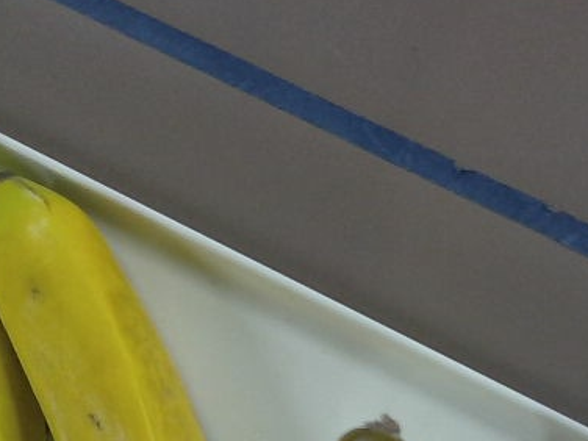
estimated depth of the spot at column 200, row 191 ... 0.24m
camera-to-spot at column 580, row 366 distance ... 0.22m
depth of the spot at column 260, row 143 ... 0.24m
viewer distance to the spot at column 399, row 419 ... 0.22m
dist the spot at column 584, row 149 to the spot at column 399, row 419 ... 0.10m
